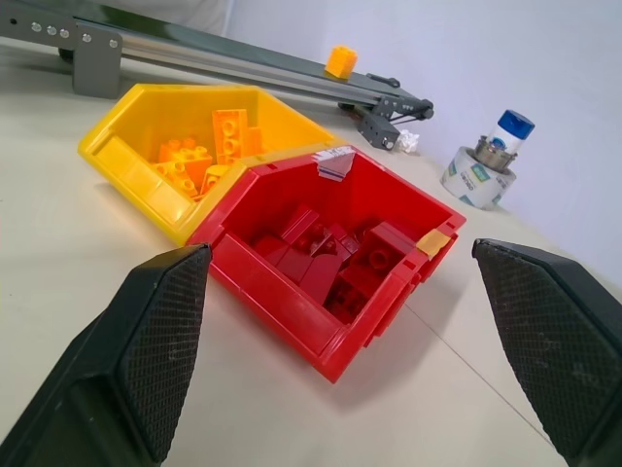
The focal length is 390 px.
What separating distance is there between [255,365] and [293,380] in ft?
0.077

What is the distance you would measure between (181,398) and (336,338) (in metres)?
0.129

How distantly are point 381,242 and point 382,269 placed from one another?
0.061 ft

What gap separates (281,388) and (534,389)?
153 millimetres

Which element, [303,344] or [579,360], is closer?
[579,360]

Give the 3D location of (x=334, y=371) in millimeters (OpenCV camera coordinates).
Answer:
(14, 70, 194)

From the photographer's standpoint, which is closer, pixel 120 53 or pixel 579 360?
pixel 579 360

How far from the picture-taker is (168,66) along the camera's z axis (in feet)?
1.388

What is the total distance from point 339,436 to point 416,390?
71 mm

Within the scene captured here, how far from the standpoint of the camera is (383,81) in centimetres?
74.3

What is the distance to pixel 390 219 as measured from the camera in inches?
13.07

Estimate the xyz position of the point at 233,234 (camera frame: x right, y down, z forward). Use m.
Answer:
(-0.044, 0.001, 0.231)

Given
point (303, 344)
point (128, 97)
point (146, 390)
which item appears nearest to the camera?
point (146, 390)

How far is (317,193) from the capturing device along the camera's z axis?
311mm

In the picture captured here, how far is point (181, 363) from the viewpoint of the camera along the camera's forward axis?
0.258ft

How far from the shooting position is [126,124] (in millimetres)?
268

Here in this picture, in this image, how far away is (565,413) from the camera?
6.9 centimetres

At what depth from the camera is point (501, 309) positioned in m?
0.091

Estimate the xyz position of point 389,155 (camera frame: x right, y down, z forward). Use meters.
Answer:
(0.134, -0.127, 0.629)

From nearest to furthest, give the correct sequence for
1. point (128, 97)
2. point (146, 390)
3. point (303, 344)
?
point (146, 390) → point (303, 344) → point (128, 97)

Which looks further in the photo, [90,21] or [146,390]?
[90,21]

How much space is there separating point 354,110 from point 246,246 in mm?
549

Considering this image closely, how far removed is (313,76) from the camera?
55.8 centimetres
